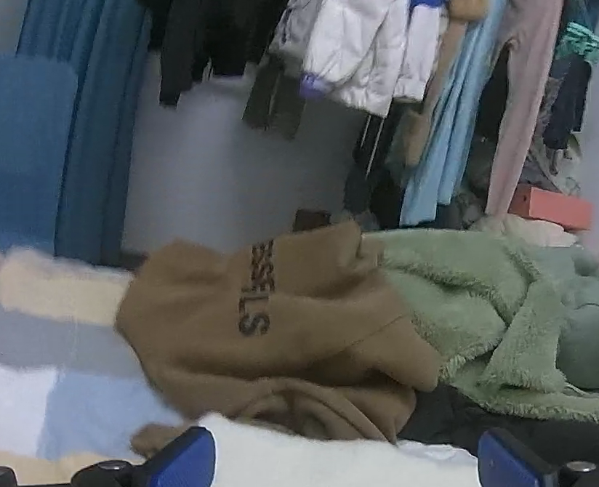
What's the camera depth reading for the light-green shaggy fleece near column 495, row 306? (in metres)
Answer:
roughly 0.74 meters
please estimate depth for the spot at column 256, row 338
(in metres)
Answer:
roughly 0.62 meters
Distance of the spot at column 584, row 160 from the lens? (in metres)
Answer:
roughly 1.99 meters
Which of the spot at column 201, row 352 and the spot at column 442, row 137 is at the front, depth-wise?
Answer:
the spot at column 201, row 352
